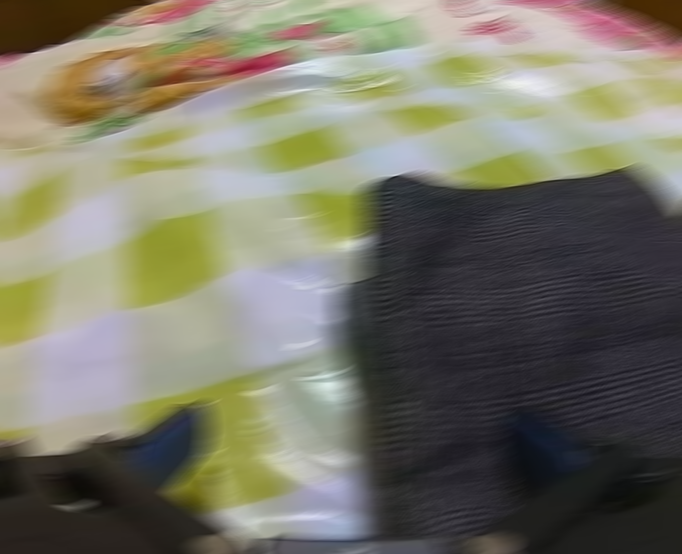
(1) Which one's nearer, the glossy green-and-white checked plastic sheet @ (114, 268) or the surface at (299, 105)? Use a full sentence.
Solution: Of the glossy green-and-white checked plastic sheet @ (114, 268) and the surface at (299, 105), the camera is closer to the glossy green-and-white checked plastic sheet @ (114, 268).
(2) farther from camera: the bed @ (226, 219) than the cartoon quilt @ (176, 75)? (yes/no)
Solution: no
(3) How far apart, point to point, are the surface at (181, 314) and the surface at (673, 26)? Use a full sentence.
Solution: Going straight from the surface at (181, 314) to the surface at (673, 26) covers 165.1 cm.
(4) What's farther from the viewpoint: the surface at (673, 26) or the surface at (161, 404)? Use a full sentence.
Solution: Out of the surface at (673, 26) and the surface at (161, 404), the one further from the camera is the surface at (673, 26).
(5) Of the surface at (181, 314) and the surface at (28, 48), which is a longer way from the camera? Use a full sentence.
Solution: Ranking the surface at (181, 314) and the surface at (28, 48) by depth, the farther comes out as the surface at (28, 48).
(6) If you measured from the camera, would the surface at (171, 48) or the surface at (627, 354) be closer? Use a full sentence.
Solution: Depth-wise, of the surface at (171, 48) and the surface at (627, 354), the nearer is the surface at (627, 354).
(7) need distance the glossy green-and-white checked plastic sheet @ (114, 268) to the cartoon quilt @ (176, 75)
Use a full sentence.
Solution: The glossy green-and-white checked plastic sheet @ (114, 268) and the cartoon quilt @ (176, 75) are 37.1 cm apart.
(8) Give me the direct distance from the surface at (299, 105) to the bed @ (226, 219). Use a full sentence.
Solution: The real-world distance between the surface at (299, 105) and the bed @ (226, 219) is approximately 21.3 cm.
